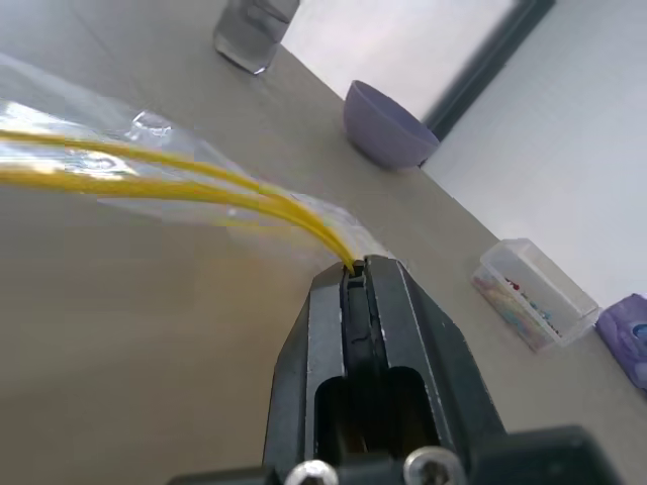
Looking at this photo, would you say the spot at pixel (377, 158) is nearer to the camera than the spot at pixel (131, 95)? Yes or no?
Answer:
no
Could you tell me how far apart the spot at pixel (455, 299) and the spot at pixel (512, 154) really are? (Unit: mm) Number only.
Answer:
524
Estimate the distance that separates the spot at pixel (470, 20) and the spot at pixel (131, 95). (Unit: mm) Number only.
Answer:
725
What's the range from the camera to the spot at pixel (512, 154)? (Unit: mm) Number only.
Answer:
760
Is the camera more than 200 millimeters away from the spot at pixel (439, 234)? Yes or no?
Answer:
yes
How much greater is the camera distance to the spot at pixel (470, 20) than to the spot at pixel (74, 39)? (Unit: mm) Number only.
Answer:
475
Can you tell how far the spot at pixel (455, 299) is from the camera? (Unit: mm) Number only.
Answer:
355
